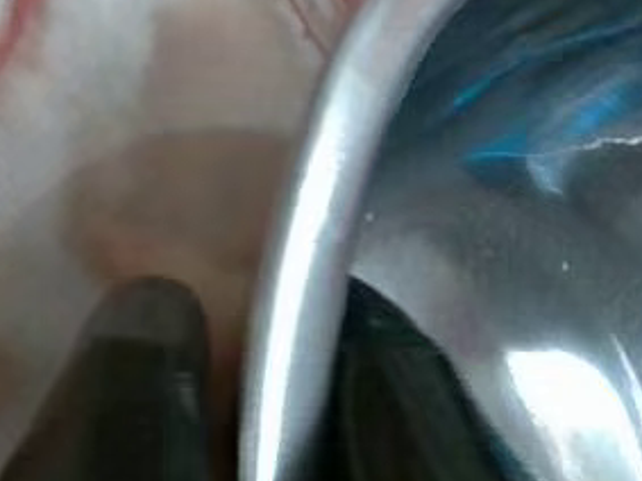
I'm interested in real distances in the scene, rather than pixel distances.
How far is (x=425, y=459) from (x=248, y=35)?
0.104 metres

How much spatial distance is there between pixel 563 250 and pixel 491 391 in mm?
30

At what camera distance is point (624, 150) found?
0.559ft

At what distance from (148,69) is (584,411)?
0.320ft

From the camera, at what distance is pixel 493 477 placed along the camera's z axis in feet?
0.217

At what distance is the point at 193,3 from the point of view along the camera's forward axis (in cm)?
14.9

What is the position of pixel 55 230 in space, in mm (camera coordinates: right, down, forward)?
(-35, -1, 118)

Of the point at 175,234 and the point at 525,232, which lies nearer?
the point at 175,234

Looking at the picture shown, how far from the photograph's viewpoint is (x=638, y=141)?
0.557 feet

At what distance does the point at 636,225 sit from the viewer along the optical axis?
0.582 feet

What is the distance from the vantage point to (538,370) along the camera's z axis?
0.167 m

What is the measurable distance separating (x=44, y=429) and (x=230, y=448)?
17 millimetres

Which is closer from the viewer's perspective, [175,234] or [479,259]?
[175,234]

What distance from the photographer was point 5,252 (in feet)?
0.370

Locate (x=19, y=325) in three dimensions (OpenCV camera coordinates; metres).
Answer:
(-0.037, 0.011, 0.111)

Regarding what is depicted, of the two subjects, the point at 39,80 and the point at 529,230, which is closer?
the point at 39,80

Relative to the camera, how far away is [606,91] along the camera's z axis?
16.1 centimetres

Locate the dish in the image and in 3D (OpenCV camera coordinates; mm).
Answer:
(575, 264), at (44, 4, 174)
